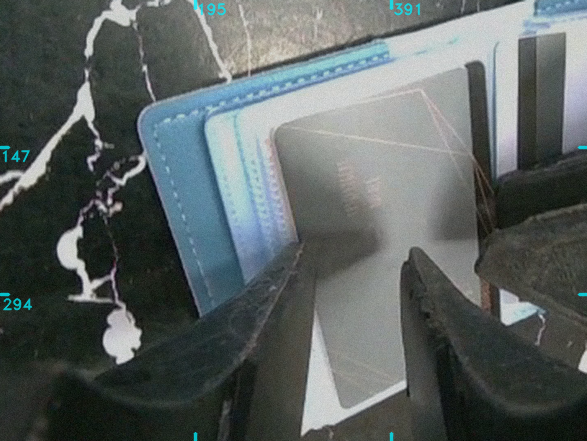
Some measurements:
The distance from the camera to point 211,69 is 13.5 centimetres.
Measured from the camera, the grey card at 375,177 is 15.2 centimetres away.
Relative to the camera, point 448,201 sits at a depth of 16.2 centimetres.
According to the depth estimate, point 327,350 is 16.8 centimetres from the camera.
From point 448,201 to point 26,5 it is 10.4 centimetres.
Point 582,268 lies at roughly 14.0 centimetres from the camera.
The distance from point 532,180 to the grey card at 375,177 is 4.5 centimetres.
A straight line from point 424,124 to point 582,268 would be 4.9 centimetres long.
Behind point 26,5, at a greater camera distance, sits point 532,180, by 4.5 centimetres.
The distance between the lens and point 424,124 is 15.1 centimetres.
